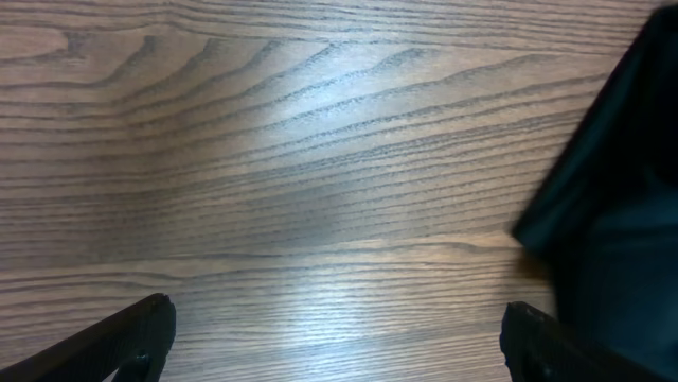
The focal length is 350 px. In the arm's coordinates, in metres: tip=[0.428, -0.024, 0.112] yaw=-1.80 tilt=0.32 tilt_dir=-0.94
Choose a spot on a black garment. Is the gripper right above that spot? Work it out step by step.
Black garment: at (596, 226)
Spot straight below the gripper: (297, 206)
Offset right in the image ~ 0.220 m
Offset up in the image ~ -0.025 m
Image right, in the arm's axes = (cos(yaw), sin(yaw)) = (cos(-1.80), sin(-1.80)) = (-0.227, -0.974)
Image up, in the arm's axes = (-sin(yaw), cos(yaw)) = (0.974, -0.227)
Move = offset right * image right + offset up * image up = 0.220 * (-0.227, -0.974) + (-0.025) * (0.974, -0.227) = (-0.074, -0.209) m
New position = tip + move = (0.428, -0.024) + (-0.074, -0.209) = (0.354, -0.233) m
Length of the move = sqrt((-0.074)**2 + (-0.209)**2) = 0.222 m
Lined up (within 0.02 m)? 0.222 >= 0.02, so no
